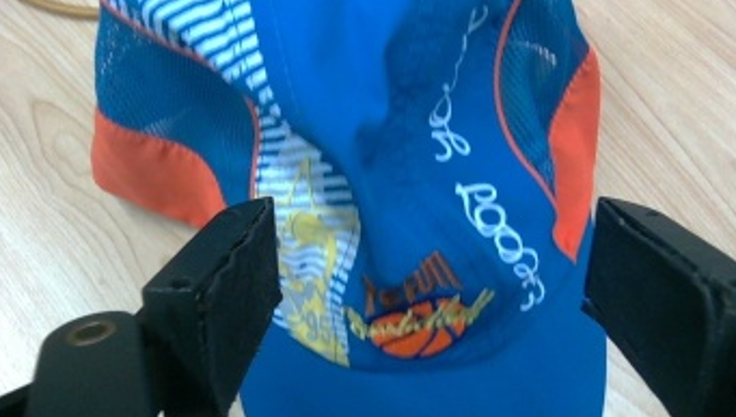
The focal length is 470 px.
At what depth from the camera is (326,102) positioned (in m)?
0.114

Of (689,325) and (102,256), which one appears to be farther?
(102,256)

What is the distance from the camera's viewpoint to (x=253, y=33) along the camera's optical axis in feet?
0.380

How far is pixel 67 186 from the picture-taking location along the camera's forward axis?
0.699 ft

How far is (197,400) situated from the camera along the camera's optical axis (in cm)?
7.2

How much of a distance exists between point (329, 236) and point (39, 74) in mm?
180

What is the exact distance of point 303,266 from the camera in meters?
0.145

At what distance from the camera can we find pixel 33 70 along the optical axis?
0.735 feet

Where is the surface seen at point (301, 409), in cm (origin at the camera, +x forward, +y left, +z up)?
(17.6, 2.5, -7.4)

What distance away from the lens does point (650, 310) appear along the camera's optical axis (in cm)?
7.6

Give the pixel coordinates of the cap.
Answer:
(413, 206)

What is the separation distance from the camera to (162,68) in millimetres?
146

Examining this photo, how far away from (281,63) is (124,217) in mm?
134

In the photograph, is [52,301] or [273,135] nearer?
[273,135]

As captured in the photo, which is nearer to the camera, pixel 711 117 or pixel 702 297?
pixel 702 297

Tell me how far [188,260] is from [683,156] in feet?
0.733

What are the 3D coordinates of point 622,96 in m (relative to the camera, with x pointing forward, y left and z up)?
(0.216, -0.122, 0.054)
